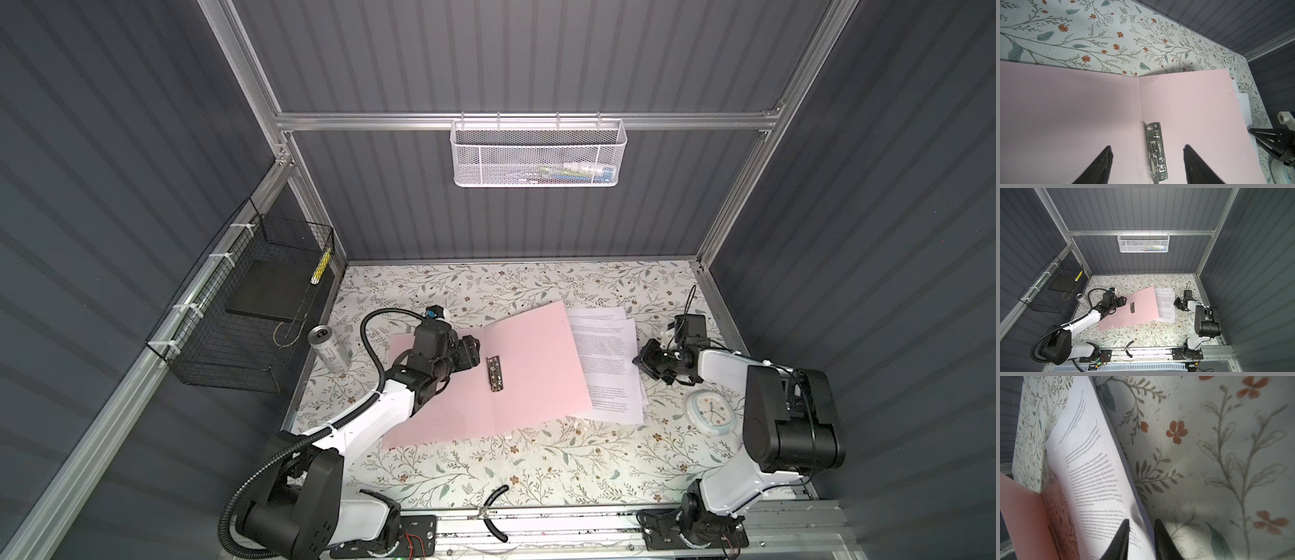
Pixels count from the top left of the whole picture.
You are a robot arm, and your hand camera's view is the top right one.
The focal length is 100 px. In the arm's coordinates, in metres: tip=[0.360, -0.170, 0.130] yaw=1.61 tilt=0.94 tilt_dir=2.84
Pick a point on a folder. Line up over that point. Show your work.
Folder: pixel (1071, 103)
Where the gripper would land: (1120, 146)
Offset right in the image ~ -0.089 m
Offset up in the image ~ 0.064 m
Image right, in the arm's axes = (cos(yaw), sin(yaw)) = (cos(1.61), sin(1.61)) = (-0.039, 0.999)
Image up, in the arm's axes = (-sin(yaw), cos(yaw)) = (-0.999, -0.039)
Move = offset right * image right + offset up * image up = -0.089 * (-0.039, 0.999) + 0.064 * (-0.999, -0.039) = (-0.060, -0.091) m
New position = tip + move = (0.360, -0.170) + (-0.060, -0.091) = (0.300, -0.261) m
Length of the move = sqrt((-0.060)**2 + (-0.091)**2) = 0.109 m
Lined up to begin with (within 0.02 m)? 0.109 >= 0.02, so no
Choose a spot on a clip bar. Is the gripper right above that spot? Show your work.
Clip bar: pixel (1157, 153)
Where the gripper would land: (1120, 146)
Offset right in the image ~ 0.070 m
Offset up in the image ~ -0.014 m
Image right, in the arm's axes = (cos(yaw), sin(yaw)) = (cos(1.61), sin(1.61)) = (-0.039, 0.999)
Image up, in the arm's axes = (-sin(yaw), cos(yaw)) = (-0.999, -0.039)
Move = offset right * image right + offset up * image up = 0.070 * (-0.039, 0.999) + (-0.014) * (-0.999, -0.039) = (0.011, 0.070) m
New position = tip + move = (0.360, -0.170) + (0.011, 0.070) = (0.371, -0.100) m
Length of the move = sqrt(0.011**2 + 0.070**2) = 0.071 m
Lined up (within 0.02 m)? 0.071 >= 0.02, so no
